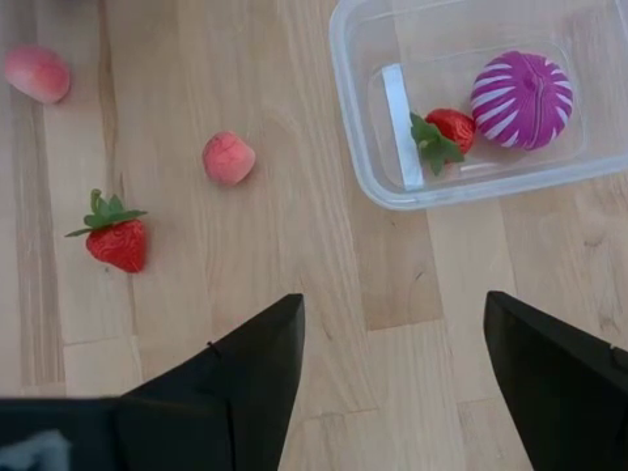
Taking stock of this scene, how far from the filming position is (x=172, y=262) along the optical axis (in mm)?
274

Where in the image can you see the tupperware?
(547, 168)

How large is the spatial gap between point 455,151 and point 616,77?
0.428 feet

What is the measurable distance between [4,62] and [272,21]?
17.9 cm

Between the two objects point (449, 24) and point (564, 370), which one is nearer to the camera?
point (564, 370)

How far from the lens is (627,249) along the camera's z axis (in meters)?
0.24

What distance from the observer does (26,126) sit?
291 mm

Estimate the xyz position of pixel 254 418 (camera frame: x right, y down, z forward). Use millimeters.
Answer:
(-10, 30, 70)

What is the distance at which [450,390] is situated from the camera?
249mm

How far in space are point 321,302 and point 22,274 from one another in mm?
190

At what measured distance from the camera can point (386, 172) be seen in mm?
265

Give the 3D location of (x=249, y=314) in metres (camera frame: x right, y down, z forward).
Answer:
(-0.039, 0.049, 0.266)

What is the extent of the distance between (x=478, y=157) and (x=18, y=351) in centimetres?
31.1

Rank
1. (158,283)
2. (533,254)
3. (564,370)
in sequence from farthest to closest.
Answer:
1. (158,283)
2. (533,254)
3. (564,370)

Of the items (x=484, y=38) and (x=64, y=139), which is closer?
(x=484, y=38)

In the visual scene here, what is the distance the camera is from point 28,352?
27.7 cm

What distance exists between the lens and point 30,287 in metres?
0.28

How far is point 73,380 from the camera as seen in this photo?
0.895 feet
